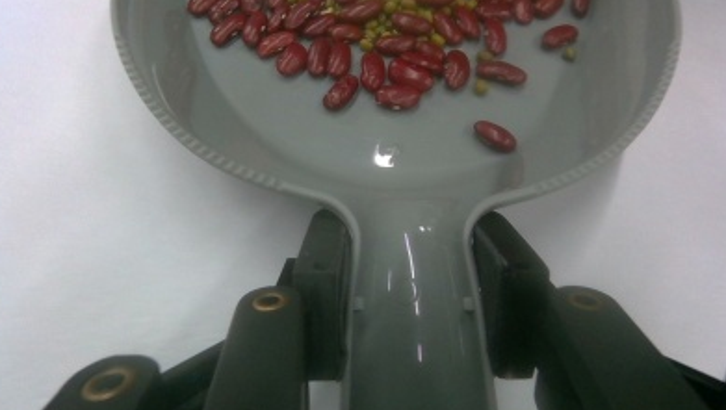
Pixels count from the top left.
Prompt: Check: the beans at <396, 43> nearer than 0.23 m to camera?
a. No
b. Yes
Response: b

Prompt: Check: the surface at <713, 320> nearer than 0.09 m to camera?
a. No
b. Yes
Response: a

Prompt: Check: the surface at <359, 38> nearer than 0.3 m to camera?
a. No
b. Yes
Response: b

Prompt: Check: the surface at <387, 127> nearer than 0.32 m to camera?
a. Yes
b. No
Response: a

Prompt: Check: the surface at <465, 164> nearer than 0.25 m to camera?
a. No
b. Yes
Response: b

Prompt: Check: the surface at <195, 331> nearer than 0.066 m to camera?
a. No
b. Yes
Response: a

